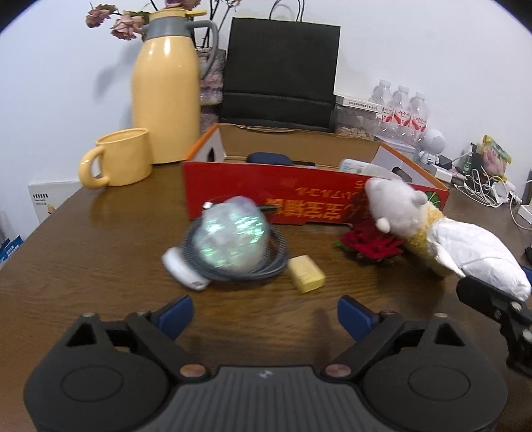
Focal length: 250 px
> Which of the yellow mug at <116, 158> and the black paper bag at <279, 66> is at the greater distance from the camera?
The black paper bag.
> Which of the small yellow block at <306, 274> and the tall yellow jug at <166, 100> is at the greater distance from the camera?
The tall yellow jug.
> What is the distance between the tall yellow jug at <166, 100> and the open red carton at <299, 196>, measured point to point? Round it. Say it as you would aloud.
Thirty-one centimetres.
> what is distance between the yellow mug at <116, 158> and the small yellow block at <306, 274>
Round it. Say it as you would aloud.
Thirty-two centimetres.
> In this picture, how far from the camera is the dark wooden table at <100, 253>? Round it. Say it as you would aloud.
Twenty-one centimetres.
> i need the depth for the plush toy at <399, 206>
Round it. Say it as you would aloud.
Nineteen centimetres.
